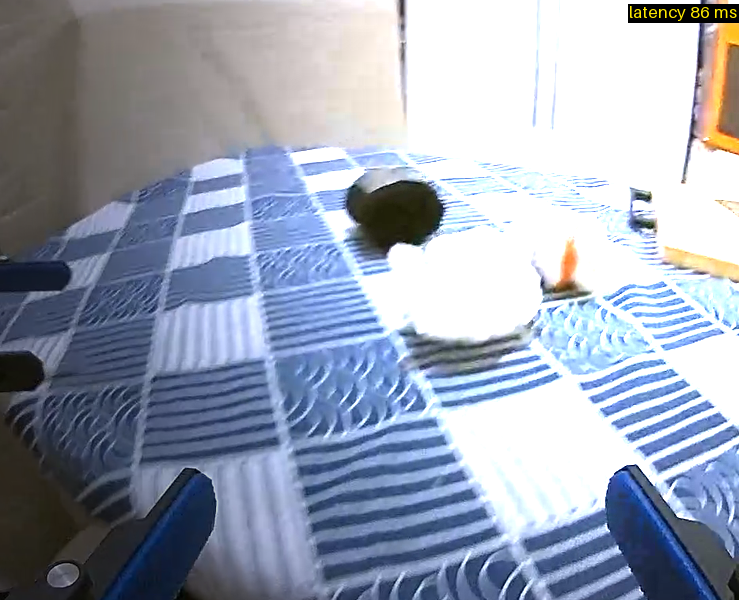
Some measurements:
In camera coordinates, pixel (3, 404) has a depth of 25 cm.
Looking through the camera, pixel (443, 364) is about 26 cm away.
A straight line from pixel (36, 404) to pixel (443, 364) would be 25 cm long.
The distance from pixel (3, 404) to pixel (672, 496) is 39 cm.
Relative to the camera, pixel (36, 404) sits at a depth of 24 cm.
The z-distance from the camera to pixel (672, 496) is 17 cm.
